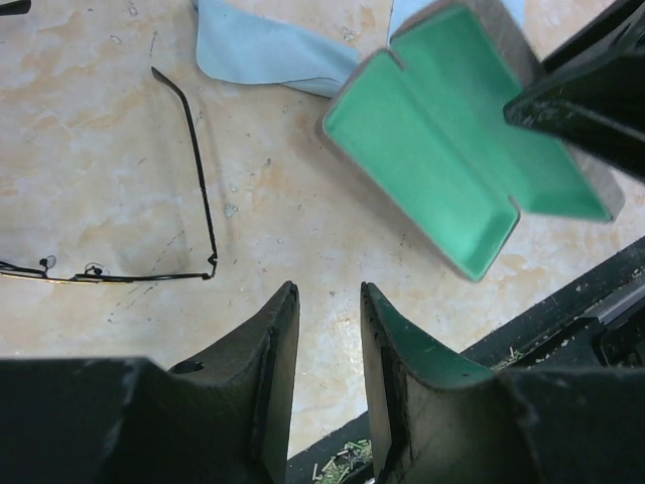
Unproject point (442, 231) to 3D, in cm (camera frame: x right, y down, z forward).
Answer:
(8.0, -0.8, 27.2)

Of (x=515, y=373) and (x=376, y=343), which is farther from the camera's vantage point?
(x=376, y=343)

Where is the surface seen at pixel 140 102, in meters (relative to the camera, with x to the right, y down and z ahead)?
(-0.120, -0.090, 0.249)

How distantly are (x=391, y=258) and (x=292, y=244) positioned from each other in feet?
0.253

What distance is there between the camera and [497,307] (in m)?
0.326

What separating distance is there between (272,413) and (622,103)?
0.168m

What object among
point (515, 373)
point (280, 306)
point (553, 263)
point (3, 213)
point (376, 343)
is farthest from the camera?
point (553, 263)

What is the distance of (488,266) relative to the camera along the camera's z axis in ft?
0.910

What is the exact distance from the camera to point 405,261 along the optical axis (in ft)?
0.988

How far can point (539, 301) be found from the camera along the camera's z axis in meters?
0.344

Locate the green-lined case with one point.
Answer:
(443,151)

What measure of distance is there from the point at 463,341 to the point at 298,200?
0.170 meters

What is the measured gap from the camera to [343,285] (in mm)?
281

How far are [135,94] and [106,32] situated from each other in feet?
0.141

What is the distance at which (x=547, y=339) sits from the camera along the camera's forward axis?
0.357m

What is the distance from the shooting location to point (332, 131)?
22.2 centimetres

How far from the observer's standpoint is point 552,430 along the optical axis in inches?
1.19

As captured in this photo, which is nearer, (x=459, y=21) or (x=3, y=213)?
(x=459, y=21)
